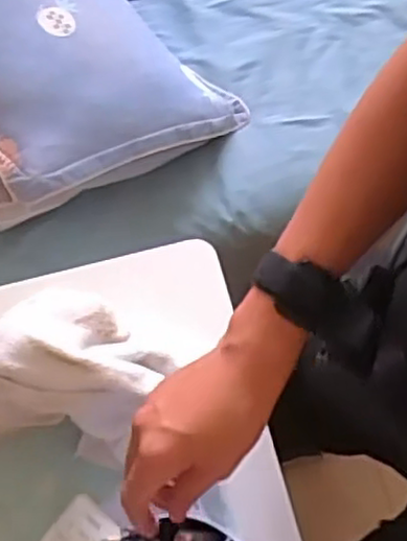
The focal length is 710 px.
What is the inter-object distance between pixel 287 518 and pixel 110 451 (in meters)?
0.155

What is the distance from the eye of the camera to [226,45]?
110.3 centimetres

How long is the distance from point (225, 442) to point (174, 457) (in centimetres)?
3.3

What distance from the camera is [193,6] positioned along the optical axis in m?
1.146

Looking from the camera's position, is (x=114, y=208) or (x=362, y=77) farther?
(x=362, y=77)

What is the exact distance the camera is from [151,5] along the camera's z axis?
1.137 metres

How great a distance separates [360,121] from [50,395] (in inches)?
13.15

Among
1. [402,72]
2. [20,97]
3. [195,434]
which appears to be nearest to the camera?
[402,72]

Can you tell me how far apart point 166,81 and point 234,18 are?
242 millimetres

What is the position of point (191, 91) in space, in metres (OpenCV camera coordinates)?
(-0.015, -0.258, 0.994)

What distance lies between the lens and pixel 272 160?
1.042 meters

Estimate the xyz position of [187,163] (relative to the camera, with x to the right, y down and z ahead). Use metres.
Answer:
(-0.022, -0.153, 1.001)

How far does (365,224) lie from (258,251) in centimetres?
58.7

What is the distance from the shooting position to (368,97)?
407 millimetres

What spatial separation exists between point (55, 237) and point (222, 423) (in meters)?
0.554

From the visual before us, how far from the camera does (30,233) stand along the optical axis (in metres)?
0.936

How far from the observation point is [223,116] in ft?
3.350

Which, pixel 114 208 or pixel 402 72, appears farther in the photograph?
pixel 114 208

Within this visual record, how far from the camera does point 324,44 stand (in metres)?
1.105

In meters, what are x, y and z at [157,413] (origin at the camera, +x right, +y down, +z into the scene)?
(-0.030, 0.087, 0.463)

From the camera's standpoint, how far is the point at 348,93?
1066 mm

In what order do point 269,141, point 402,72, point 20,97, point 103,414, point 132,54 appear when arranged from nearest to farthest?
point 402,72 → point 103,414 → point 20,97 → point 132,54 → point 269,141

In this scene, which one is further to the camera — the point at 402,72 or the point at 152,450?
the point at 152,450
